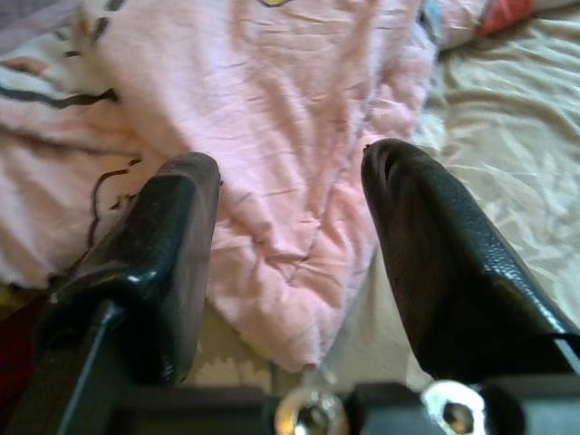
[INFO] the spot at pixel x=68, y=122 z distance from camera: 0.253 meters
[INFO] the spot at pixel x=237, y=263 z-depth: 0.206 meters
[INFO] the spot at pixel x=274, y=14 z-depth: 0.281 meters
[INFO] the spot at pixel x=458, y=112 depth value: 0.299 meters
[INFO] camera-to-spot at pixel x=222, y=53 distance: 0.260 meters
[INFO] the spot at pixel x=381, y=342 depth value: 0.213 meters
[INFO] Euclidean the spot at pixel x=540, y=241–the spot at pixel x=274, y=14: 0.252 meters
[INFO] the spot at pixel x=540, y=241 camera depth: 0.237 meters
